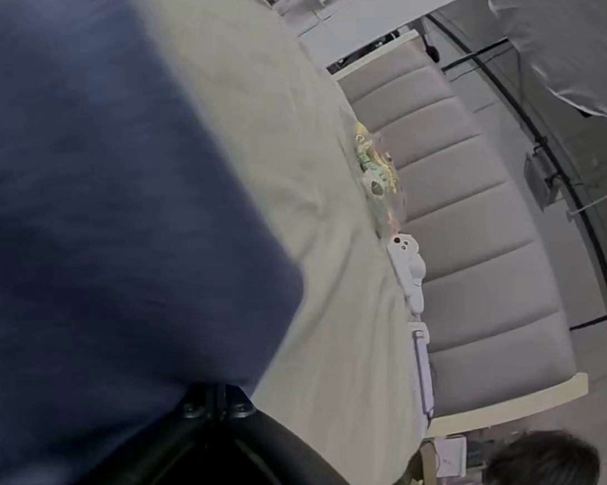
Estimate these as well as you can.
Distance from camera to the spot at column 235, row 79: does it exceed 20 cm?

Yes.

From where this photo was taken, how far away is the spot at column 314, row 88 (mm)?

Roughly 626 mm.

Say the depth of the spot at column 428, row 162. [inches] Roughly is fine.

Roughly 33 in.

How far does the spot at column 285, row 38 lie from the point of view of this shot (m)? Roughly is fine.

Roughly 0.65 m.

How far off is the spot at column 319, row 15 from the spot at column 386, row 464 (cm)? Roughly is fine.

Roughly 389 cm.

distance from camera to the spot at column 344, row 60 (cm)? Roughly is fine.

Roughly 254 cm.

